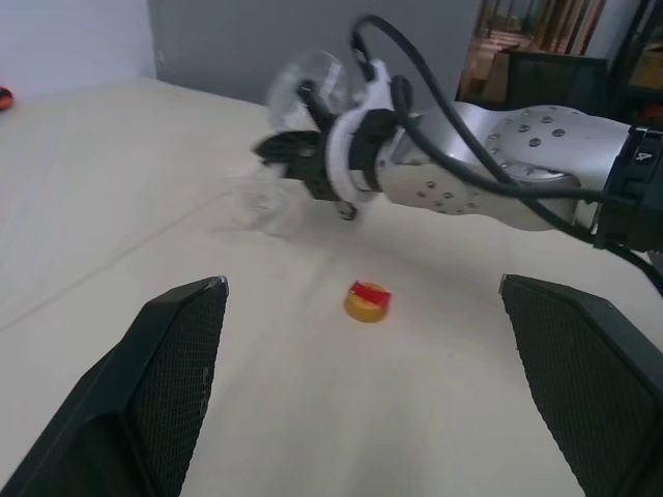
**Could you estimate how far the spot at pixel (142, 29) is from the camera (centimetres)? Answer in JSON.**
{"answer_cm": 82.0}

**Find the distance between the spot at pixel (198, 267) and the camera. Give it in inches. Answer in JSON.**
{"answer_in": 12.7}

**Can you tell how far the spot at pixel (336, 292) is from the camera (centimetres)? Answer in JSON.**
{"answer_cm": 31.1}

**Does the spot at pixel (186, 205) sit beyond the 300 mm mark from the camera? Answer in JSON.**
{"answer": true}

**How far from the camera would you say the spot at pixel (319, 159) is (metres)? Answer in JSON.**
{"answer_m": 0.296}

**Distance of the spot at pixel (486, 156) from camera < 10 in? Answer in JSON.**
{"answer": true}

